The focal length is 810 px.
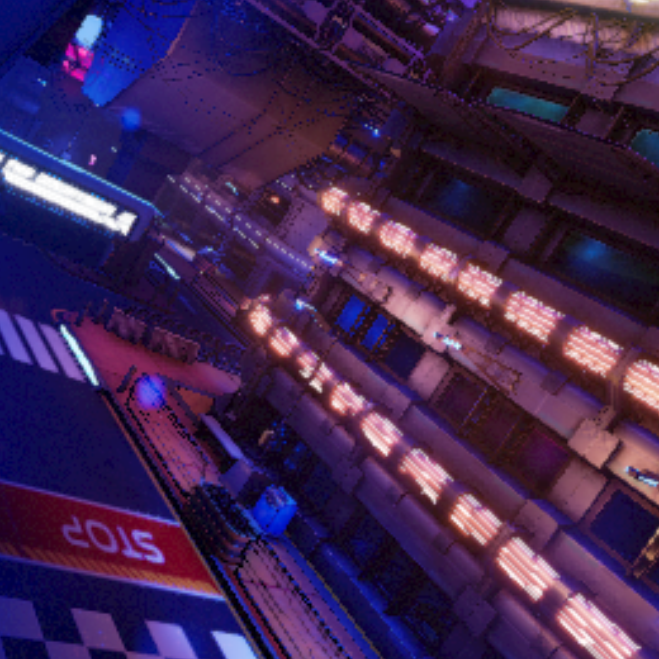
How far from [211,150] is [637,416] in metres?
25.7

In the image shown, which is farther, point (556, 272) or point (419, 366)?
point (419, 366)

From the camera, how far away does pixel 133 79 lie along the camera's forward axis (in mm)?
34406

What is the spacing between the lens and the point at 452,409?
2360cm

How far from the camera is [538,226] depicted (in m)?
23.1

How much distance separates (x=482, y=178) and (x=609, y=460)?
8.64 metres

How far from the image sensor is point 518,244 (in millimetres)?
23385

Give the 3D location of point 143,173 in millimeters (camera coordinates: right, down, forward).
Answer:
(-9348, -7860, 39133)

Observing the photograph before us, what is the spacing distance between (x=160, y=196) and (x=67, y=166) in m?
58.7

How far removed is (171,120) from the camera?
37146 mm

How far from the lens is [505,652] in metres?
20.1

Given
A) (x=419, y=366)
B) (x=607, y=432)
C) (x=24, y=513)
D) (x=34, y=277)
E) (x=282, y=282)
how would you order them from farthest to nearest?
1. (x=282, y=282)
2. (x=34, y=277)
3. (x=419, y=366)
4. (x=607, y=432)
5. (x=24, y=513)

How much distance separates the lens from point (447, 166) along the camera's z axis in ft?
84.5

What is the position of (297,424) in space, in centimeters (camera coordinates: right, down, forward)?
(-120, 283, 2614)

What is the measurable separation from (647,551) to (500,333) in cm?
592

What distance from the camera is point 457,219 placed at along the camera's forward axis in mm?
25363

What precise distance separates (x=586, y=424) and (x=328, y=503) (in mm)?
8019

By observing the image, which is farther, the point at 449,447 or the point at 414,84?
the point at 449,447

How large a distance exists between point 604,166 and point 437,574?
34.0ft

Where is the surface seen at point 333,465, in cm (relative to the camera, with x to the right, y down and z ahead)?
(-14, 379, 2475)

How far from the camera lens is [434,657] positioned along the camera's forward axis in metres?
21.6

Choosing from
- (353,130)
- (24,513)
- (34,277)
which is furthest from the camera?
(353,130)

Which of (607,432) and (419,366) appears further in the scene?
(419,366)
